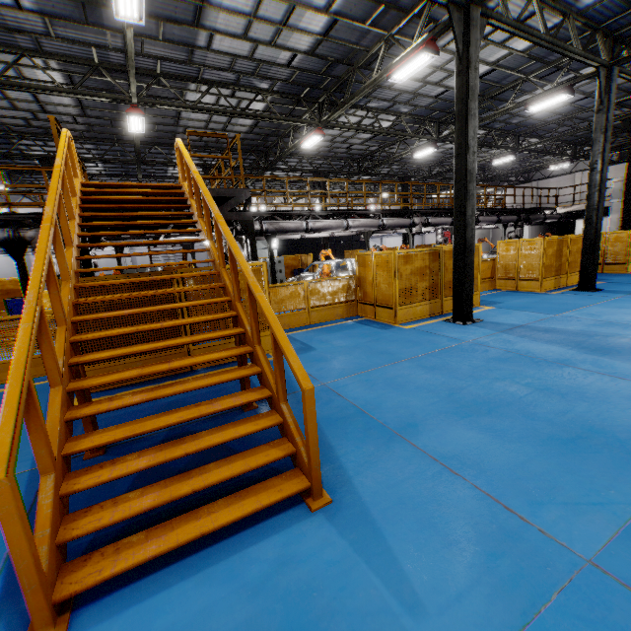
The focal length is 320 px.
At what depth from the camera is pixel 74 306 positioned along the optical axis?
14.0 feet

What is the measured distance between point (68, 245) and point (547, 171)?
42.3 metres

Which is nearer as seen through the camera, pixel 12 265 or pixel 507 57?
pixel 507 57

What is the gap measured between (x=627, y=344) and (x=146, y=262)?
3518 centimetres

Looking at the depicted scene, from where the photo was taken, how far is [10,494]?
1938 mm

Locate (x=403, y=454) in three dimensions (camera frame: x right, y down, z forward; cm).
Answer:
(104, 163, 371)

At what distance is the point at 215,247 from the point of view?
18.4ft

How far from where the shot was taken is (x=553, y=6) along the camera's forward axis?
30.9ft

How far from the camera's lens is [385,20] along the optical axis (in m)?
9.70

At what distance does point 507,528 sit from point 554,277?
14502 mm

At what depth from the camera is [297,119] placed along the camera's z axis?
45.9ft

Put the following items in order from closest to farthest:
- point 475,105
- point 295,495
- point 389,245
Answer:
1. point 295,495
2. point 475,105
3. point 389,245

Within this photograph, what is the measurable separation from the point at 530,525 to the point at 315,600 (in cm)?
190

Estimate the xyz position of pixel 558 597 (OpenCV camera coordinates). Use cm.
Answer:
(164, 190, 212)

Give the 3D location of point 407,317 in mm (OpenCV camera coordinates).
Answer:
(2913, 78, 9969)

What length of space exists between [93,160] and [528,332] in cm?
2126

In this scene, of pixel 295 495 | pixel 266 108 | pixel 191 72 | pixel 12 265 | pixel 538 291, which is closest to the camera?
pixel 295 495

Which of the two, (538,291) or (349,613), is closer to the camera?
(349,613)

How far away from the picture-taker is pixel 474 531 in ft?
8.70

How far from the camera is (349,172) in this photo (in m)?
24.2

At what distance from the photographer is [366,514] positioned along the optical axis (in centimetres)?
291

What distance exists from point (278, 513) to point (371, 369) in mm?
3750

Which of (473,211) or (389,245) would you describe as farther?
(389,245)
